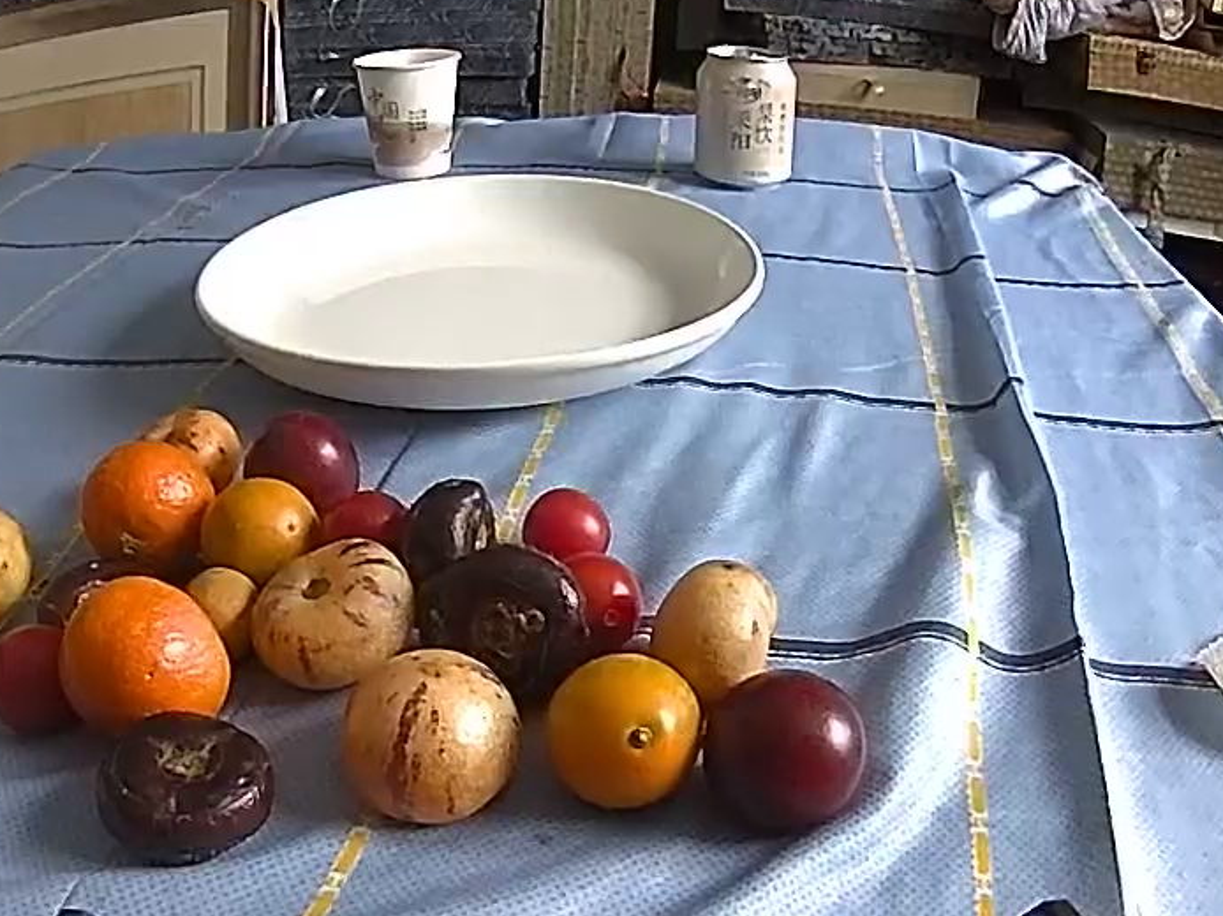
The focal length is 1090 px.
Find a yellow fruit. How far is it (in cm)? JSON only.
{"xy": [619, 726], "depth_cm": 24.9}
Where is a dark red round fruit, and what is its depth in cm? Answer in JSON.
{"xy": [786, 749], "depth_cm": 24.6}
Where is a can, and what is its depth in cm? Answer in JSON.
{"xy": [746, 88], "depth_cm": 62.2}
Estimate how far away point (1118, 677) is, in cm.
29.9
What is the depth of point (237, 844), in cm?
24.1
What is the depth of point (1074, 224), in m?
0.62
